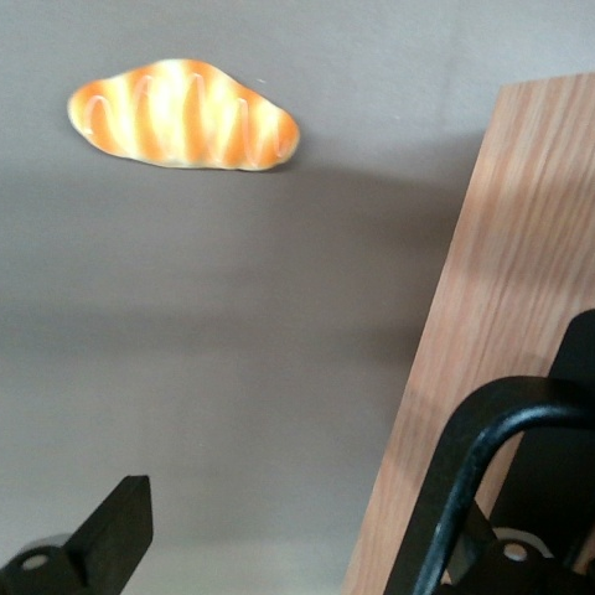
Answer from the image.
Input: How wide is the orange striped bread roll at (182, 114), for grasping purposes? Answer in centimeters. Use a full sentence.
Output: The breadth of the orange striped bread roll at (182, 114) is about 6 centimeters.
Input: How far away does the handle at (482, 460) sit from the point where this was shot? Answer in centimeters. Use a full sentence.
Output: Relative to the camera, the handle at (482, 460) sits at a depth of 12 centimeters.
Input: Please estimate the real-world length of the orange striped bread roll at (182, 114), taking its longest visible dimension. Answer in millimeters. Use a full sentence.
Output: Judging from the image, the orange striped bread roll at (182, 114) is about 133 millimeters long.
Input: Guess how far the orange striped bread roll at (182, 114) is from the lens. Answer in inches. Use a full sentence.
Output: The distance between the lens and the orange striped bread roll at (182, 114) is 11 inches.
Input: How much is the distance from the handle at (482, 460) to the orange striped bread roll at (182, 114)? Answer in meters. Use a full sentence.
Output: The vector from the handle at (482, 460) to the orange striped bread roll at (182, 114) has a length of 0.25 meters.
